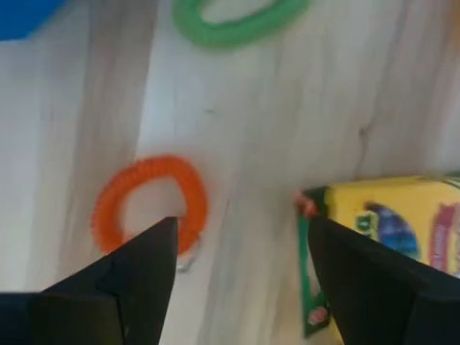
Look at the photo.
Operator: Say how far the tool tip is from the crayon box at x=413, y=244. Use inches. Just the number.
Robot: 3.1
